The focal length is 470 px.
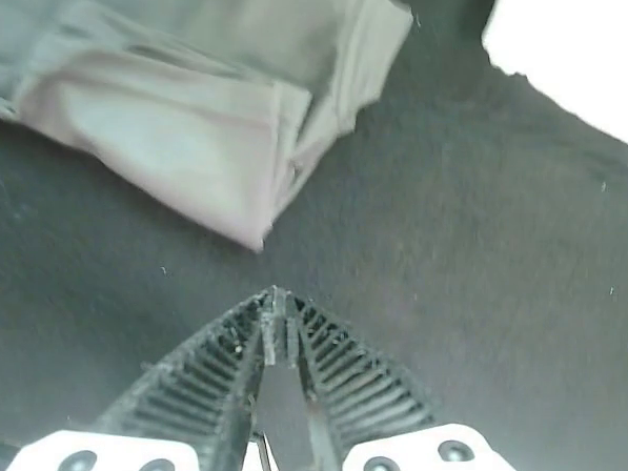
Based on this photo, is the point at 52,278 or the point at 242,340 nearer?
the point at 242,340

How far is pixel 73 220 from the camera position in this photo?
9.90 inches

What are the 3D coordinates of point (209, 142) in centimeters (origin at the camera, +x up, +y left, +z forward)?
(4.5, 5.0, 23.1)

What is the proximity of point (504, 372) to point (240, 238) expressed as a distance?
6.96 inches

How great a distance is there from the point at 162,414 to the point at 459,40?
236 millimetres

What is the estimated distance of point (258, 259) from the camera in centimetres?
26.2

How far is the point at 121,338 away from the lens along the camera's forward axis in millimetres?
264

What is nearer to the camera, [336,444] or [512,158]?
[336,444]

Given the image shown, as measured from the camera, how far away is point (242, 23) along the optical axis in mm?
236

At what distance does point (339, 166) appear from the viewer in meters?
0.256

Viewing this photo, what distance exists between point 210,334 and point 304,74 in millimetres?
169

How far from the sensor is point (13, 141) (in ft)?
0.796

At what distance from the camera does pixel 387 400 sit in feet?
0.301

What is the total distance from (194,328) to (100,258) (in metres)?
0.063

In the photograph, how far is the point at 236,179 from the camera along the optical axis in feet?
0.765

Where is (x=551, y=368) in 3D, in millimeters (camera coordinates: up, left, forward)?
(-80, -143, 286)

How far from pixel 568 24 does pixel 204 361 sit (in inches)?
10.20

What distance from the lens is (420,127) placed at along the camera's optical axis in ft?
0.838

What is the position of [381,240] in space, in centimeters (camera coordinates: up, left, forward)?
(-0.3, -3.8, 26.5)

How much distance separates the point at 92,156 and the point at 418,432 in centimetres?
22.4
